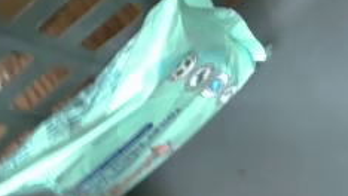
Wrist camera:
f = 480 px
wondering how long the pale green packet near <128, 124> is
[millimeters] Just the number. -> 109
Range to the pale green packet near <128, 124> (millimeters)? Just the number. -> 194
